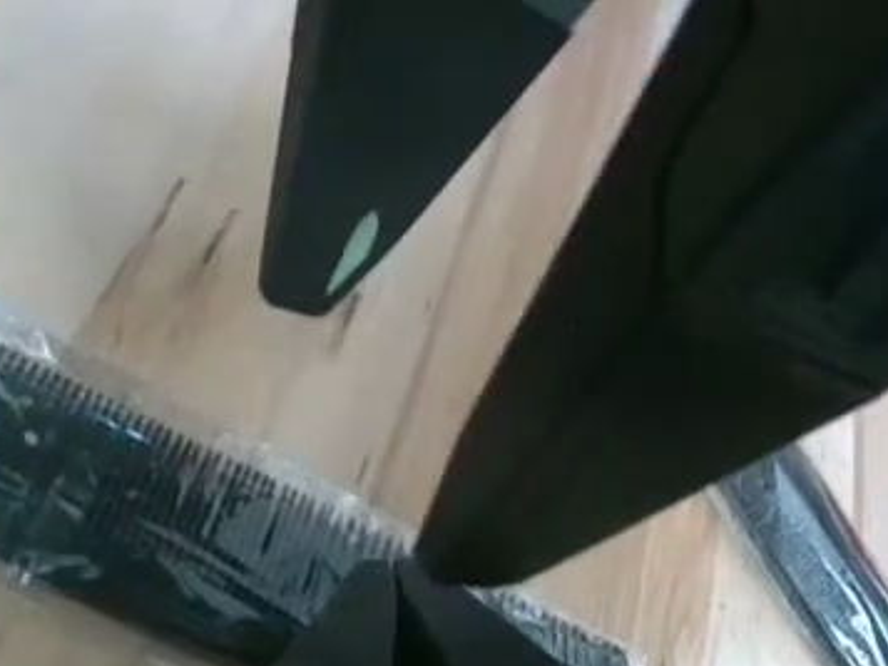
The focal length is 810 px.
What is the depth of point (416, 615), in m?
0.086
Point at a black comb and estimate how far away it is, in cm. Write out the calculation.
Position in the image: (210, 547)
Endpoints: (84, 601), (175, 427)
Size in pixels = √((175 − 84)² + (601 − 427)²) = 196 px
Actual size ≈ 2.9 cm
Depth = focal length × actual size / size in pixels = 810 × 2.9 / 196 = 12.0 cm
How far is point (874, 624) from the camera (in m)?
0.184
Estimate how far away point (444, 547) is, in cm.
8.1
